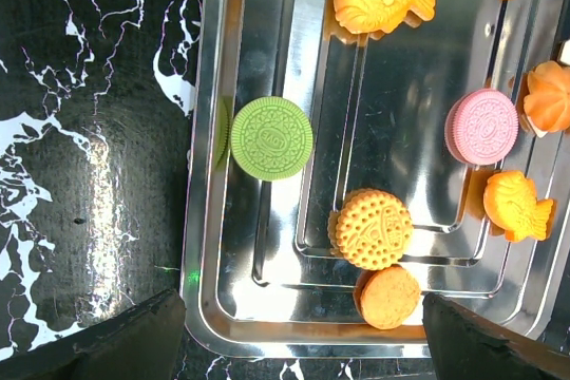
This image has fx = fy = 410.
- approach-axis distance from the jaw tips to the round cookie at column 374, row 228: 8.4 cm
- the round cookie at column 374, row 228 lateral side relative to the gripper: right
